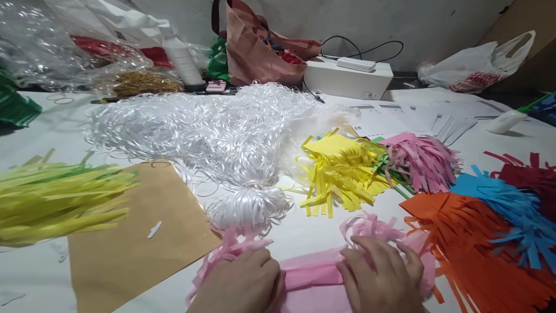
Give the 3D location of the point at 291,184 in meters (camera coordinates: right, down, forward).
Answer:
(0.029, 0.081, 0.354)

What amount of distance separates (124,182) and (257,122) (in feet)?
1.00

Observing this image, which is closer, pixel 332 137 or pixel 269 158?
pixel 269 158

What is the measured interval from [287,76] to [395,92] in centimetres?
53.7

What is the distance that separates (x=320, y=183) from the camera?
31.6cm

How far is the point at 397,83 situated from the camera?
0.84 m

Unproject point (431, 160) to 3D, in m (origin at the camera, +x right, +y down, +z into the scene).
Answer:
(0.345, 0.010, 0.321)

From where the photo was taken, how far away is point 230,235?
0.811 ft

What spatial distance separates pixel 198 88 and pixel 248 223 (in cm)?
71.5

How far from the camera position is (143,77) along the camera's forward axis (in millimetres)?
665

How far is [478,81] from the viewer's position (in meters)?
0.64

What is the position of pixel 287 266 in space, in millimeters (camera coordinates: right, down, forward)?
(14, 216, 238)

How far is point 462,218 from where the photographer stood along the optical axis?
0.794ft

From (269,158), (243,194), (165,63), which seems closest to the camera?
(243,194)

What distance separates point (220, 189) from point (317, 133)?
0.30m

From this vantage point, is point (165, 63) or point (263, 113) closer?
point (263, 113)

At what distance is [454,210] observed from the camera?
253 millimetres

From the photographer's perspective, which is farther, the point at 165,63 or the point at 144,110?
the point at 165,63

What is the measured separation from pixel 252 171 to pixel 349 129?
36.1cm

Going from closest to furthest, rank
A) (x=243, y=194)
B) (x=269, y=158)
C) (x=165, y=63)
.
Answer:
(x=243, y=194), (x=269, y=158), (x=165, y=63)

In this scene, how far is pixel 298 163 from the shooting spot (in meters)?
0.35

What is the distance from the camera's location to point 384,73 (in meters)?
0.59

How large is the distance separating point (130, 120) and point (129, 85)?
32.0 centimetres
